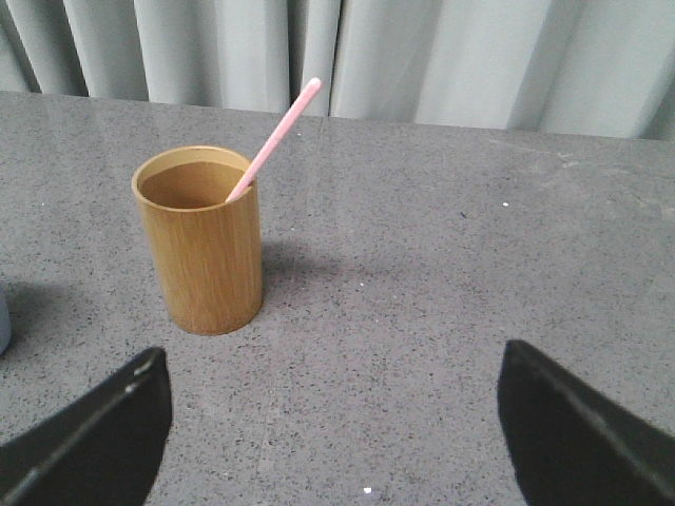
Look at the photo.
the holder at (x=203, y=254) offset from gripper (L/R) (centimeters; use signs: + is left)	9.4
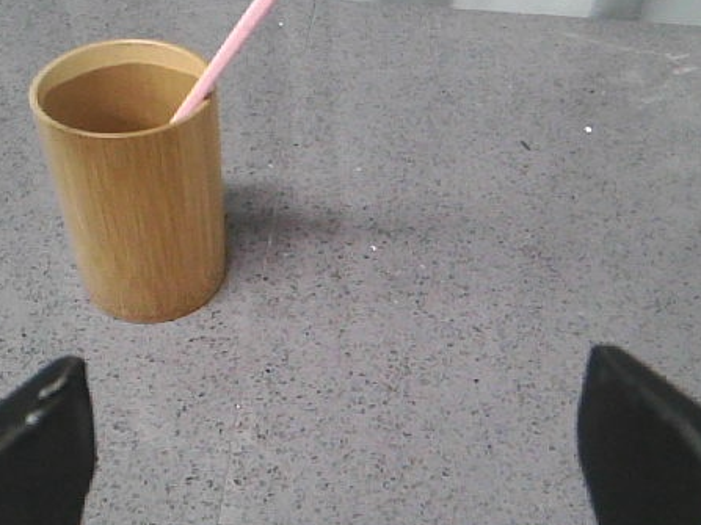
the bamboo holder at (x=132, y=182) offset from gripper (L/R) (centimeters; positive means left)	9.5
